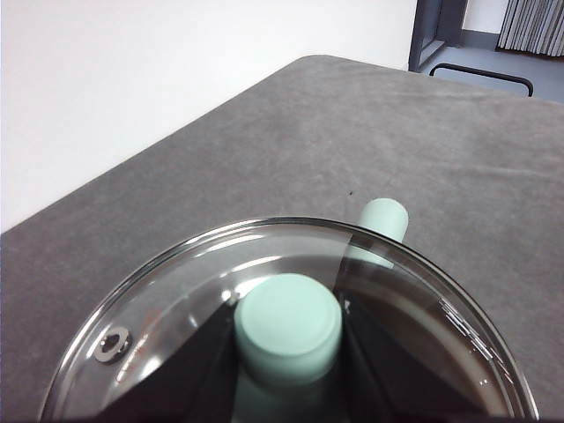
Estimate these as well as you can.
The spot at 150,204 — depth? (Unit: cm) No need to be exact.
~47 cm
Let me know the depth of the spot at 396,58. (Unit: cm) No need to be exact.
~124 cm
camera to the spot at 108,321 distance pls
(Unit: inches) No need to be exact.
~6 in
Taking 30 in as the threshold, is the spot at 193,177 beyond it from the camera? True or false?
false
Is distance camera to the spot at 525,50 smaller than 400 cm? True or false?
true
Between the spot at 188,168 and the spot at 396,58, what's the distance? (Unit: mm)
~957 mm
